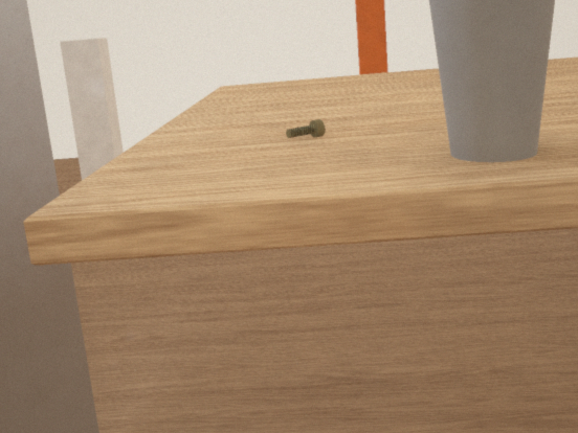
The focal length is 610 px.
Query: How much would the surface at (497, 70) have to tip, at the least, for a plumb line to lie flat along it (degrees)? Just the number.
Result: 6
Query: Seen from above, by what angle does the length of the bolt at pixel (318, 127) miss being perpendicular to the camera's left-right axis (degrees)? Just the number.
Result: 61
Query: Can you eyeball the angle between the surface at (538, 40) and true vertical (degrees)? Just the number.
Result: 6
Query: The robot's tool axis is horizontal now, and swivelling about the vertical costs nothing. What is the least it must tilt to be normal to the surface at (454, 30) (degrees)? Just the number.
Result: 6
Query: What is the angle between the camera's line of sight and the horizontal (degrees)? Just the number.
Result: 17
